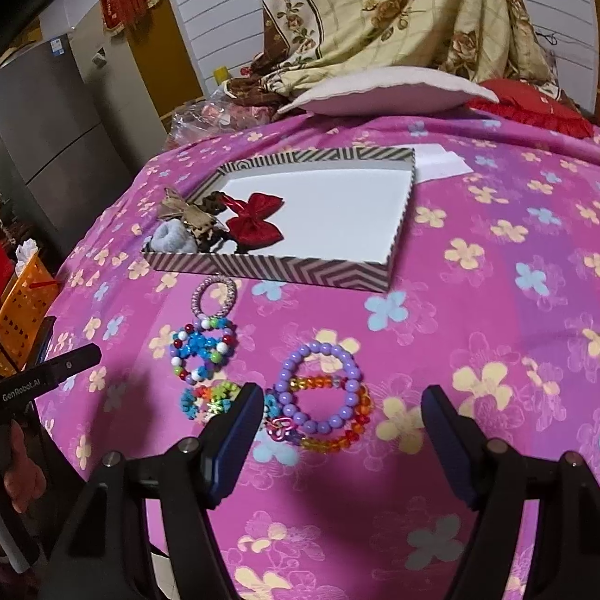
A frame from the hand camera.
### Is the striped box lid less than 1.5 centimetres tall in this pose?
no

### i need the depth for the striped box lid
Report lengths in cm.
about 22.9 centimetres

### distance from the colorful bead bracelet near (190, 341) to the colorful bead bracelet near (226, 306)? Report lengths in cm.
about 5.0 centimetres

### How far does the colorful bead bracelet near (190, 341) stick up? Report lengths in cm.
about 1.6 centimetres

